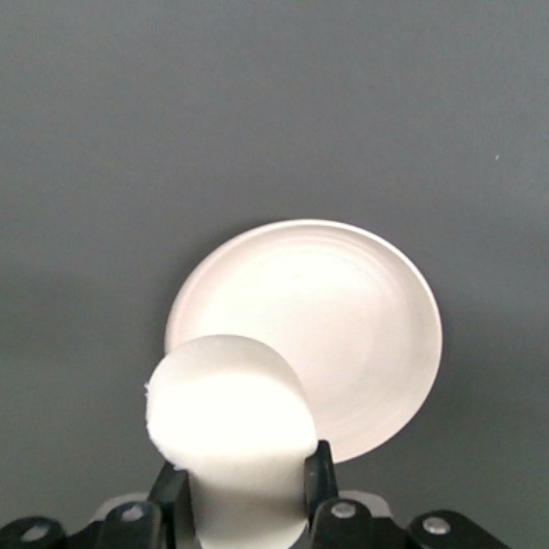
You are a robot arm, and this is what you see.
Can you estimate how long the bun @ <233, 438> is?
Somewhere around 6.5 cm.
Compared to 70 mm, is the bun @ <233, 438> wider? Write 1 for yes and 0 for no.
0
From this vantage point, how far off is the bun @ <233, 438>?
Close to 14.1 cm.
